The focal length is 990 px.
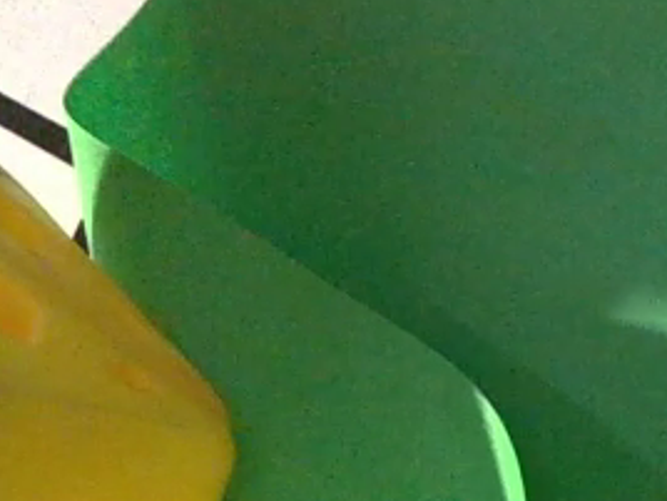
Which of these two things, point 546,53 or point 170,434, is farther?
point 546,53

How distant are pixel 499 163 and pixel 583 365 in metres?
0.02

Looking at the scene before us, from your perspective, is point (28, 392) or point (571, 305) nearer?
point (28, 392)

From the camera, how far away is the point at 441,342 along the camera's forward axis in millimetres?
101

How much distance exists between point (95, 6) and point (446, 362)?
0.242 feet

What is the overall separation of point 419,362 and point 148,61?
0.06 metres

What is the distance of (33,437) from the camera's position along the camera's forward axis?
2.67 inches

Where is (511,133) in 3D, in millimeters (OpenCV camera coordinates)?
(18, -12, 102)

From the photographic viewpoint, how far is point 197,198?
0.12m

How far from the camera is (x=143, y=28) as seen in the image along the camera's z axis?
13.3 cm

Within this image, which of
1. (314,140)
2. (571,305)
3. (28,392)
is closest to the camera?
(28,392)

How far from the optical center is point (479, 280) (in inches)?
3.95

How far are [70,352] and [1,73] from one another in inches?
3.24

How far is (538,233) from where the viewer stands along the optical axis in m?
0.10

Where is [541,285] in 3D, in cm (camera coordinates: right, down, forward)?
(2.1, 0.3, 9.6)

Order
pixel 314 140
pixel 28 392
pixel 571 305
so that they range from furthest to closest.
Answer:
pixel 314 140 > pixel 571 305 > pixel 28 392

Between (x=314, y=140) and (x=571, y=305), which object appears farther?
(x=314, y=140)

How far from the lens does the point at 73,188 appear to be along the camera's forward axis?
0.14 meters

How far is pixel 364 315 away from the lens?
0.10m

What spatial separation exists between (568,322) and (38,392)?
0.05 meters

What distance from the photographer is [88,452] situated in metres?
0.07

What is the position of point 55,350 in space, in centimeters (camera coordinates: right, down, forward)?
(-1.9, 0.7, 7.4)

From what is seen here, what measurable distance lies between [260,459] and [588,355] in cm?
3.5
